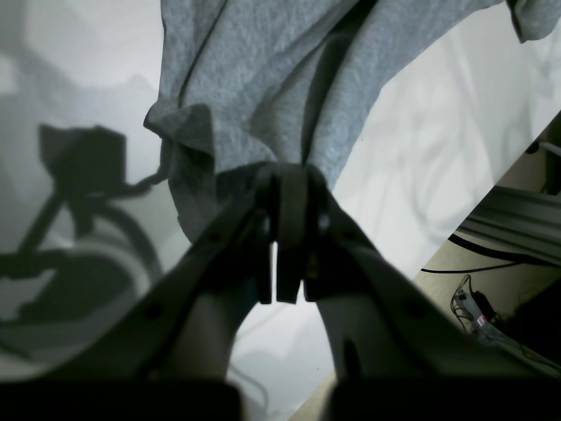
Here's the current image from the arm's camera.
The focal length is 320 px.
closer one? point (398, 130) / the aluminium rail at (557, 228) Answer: point (398, 130)
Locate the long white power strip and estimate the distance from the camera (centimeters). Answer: No long white power strip in view
